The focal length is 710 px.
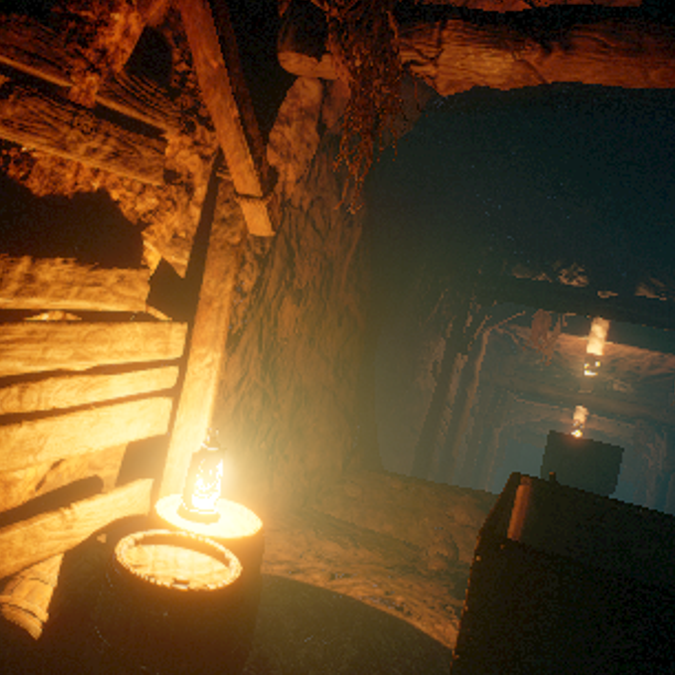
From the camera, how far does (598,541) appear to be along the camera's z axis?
14.7ft

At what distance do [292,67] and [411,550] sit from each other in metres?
4.84

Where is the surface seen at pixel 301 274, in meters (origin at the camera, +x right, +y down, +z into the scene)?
(-0.37, -0.60, 6.75)

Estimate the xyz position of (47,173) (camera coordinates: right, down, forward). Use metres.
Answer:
(-1.35, -0.77, 3.08)

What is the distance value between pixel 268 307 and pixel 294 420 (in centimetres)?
150

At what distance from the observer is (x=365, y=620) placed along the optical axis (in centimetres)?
521

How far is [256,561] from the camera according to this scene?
12.4 ft

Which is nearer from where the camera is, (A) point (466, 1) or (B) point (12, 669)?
(B) point (12, 669)

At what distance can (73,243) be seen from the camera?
137 inches

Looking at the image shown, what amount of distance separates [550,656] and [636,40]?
2.78m

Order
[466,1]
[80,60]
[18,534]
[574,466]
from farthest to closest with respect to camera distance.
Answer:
[574,466], [466,1], [18,534], [80,60]

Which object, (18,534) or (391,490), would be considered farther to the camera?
(391,490)

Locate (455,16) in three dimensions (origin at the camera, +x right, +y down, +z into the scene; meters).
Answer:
(0.58, -1.65, 3.75)

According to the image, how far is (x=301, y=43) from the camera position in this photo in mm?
3848

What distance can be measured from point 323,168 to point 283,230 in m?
0.82

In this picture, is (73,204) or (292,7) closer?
(73,204)

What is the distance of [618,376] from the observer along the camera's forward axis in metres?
17.3

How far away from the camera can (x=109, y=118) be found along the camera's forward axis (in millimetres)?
3252

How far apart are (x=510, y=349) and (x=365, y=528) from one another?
460 inches

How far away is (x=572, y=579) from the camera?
3164mm

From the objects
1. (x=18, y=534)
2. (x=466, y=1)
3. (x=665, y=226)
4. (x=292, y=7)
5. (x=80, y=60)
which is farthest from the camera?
(x=665, y=226)

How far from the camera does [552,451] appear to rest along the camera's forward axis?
39.0 ft

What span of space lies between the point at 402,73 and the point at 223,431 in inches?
144
